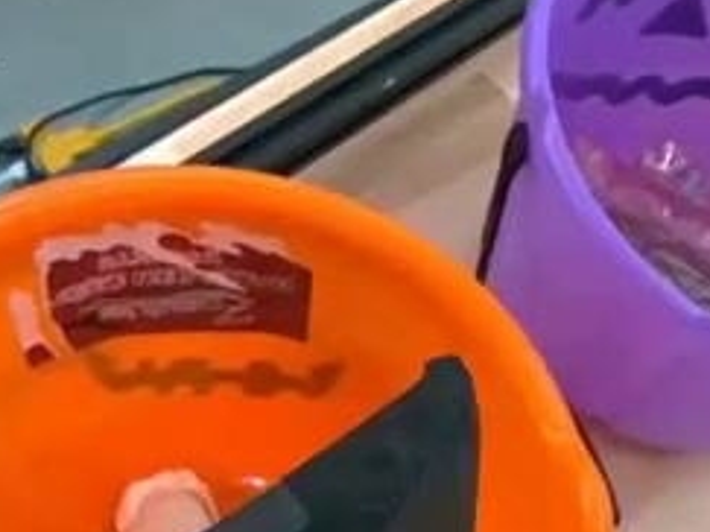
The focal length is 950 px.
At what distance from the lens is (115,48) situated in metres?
1.433

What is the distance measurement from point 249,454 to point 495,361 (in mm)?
117

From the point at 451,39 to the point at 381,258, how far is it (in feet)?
0.662

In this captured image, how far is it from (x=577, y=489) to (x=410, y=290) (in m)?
0.060

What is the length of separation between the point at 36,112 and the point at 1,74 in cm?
7.8

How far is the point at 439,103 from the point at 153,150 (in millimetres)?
115

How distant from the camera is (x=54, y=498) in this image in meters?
0.281

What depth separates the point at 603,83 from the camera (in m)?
0.362

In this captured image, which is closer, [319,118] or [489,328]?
[489,328]

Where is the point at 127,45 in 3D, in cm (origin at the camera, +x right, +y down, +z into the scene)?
(-31.4, -31.6, 143.4)

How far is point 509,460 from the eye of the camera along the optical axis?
212mm

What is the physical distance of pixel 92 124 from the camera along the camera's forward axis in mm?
1373

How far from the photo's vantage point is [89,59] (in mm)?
1419

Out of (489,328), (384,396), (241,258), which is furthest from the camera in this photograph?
(384,396)

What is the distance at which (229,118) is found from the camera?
0.374 meters

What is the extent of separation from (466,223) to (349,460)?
299mm

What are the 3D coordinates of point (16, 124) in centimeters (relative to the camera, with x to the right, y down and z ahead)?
(-43.5, -18.9, 136.3)

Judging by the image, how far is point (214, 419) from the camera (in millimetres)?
297

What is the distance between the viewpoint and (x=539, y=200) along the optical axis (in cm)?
25.0

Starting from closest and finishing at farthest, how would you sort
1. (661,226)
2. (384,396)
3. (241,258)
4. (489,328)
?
(489,328)
(241,258)
(384,396)
(661,226)

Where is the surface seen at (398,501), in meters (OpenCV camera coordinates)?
(0.004, 0.018, 0.074)

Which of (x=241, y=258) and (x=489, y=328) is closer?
(x=489, y=328)
